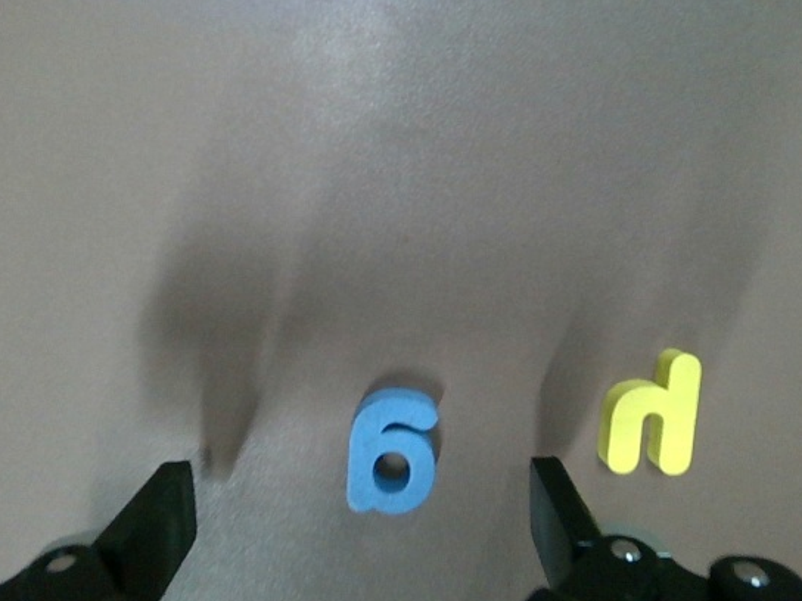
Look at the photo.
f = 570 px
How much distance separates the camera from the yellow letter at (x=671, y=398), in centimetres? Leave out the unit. 15.1
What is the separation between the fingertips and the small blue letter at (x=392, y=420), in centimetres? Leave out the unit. 2.5
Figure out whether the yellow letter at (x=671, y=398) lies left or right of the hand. right
